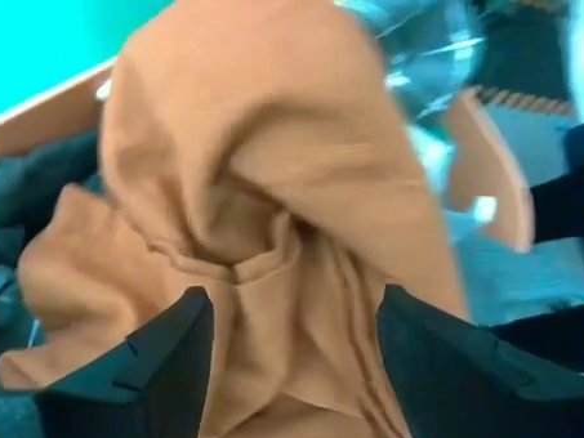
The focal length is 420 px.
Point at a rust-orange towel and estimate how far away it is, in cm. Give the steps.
Pixel: (240, 155)
Opposite edges: (105, 181), (463, 296)
Size in pixels = √((463 − 105)² + (296 − 181)²) = 376 px
True size ≈ 12.9 cm
Distance = focal length × true size ÷ size in pixels = 420 × 12.9 ÷ 376 = 14.4 cm
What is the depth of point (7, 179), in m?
0.173
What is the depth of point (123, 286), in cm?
15.3
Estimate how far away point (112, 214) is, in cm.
16.5
